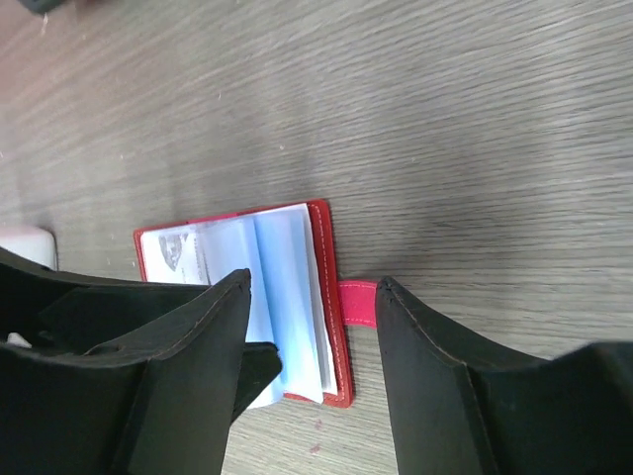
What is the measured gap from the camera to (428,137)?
0.511 feet

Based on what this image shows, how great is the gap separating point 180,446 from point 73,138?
311mm

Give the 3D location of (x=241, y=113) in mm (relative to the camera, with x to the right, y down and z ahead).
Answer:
(-41, -67, 208)

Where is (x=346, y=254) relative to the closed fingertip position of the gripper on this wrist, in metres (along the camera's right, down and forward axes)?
(0.016, -0.010, 0.034)

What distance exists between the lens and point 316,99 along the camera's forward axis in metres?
0.182

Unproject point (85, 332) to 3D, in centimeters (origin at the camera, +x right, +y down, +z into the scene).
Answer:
(-10.3, 4.2, 16.9)

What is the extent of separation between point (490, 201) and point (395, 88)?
0.198ft

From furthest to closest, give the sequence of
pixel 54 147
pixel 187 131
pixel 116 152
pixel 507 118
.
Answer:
pixel 54 147, pixel 116 152, pixel 187 131, pixel 507 118

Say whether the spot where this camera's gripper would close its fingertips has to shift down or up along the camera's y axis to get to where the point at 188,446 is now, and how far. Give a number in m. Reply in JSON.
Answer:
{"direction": "down", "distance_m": 0.028}

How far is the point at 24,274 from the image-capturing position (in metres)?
0.153

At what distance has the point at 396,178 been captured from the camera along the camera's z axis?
0.165m

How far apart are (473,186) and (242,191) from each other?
0.398 ft

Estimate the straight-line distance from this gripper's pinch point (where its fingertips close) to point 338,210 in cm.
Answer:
4.7

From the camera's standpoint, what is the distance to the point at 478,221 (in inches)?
5.87

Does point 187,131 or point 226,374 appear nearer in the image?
point 226,374

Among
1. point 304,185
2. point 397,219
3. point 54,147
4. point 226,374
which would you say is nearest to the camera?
point 226,374

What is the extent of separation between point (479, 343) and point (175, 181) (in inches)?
8.39

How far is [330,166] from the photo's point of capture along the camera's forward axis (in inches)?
7.16

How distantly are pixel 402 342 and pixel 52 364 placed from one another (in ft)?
0.277

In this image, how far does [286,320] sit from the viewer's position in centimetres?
19.6

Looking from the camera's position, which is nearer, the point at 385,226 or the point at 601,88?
the point at 601,88

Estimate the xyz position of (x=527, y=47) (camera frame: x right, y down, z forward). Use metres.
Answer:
(0.073, -0.066, 0.133)

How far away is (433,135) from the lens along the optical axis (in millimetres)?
154

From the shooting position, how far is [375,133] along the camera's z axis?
168mm

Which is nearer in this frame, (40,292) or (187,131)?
(40,292)

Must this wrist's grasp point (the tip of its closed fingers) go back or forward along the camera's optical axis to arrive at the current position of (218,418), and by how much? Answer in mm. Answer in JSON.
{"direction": "back", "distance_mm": 40}

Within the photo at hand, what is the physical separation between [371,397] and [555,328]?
88mm
